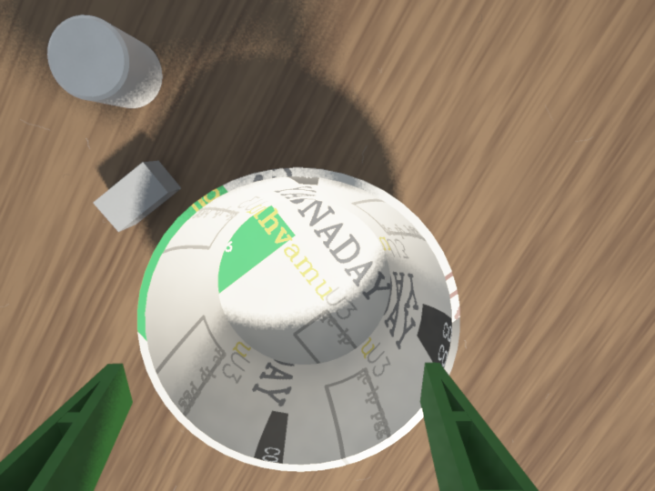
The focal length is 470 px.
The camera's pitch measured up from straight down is 12°.
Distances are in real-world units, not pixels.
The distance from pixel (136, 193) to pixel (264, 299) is 8 centimetres.
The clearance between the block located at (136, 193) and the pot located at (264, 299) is 2 centimetres.
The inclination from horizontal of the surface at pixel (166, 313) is 78°.
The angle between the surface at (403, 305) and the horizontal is 72°.
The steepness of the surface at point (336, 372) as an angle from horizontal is 71°.
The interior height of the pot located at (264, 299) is 6 centimetres.
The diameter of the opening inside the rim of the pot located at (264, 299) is 12 centimetres.
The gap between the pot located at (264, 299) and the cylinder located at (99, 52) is 5 centimetres.
